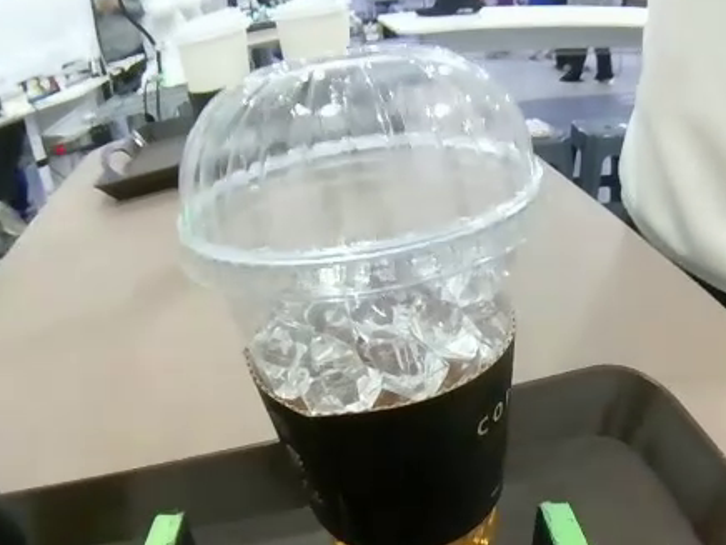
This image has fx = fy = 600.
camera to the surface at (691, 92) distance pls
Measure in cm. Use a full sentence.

From where the picture was taken, the surface at (691, 92) is about 41.5 cm away.

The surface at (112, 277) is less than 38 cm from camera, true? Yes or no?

no

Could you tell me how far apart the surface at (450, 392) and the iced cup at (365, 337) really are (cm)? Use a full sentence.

A straight line from the surface at (450, 392) to the iced cup at (365, 337) would be 3.2 cm long.

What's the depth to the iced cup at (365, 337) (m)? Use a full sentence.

From where the picture was taken, the iced cup at (365, 337) is about 0.113 m away.

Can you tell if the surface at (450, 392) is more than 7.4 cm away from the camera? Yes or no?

yes

